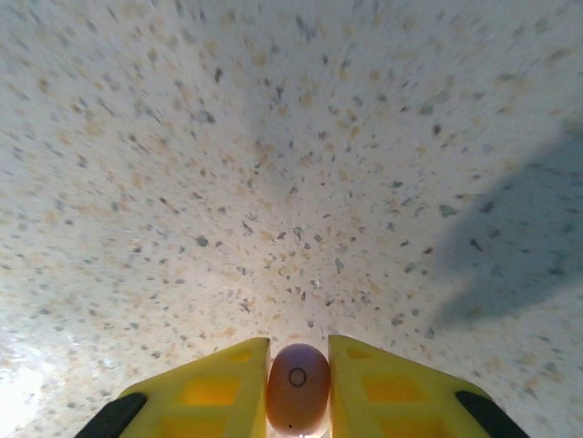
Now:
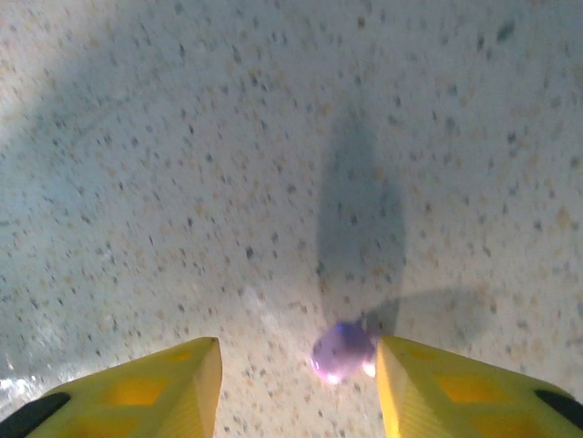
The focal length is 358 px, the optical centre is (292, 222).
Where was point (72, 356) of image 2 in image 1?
out of view
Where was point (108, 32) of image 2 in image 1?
out of view
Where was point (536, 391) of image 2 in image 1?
on the gripper
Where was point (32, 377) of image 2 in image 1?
out of view
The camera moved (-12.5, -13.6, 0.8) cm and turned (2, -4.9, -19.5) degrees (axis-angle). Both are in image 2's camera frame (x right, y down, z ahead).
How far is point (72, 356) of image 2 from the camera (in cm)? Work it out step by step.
In image 1: out of view, so can't triangulate
Estimated depth: about 17.0 cm
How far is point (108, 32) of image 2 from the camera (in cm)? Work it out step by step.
In image 1: out of view, so can't triangulate
Estimated depth: about 14.5 cm
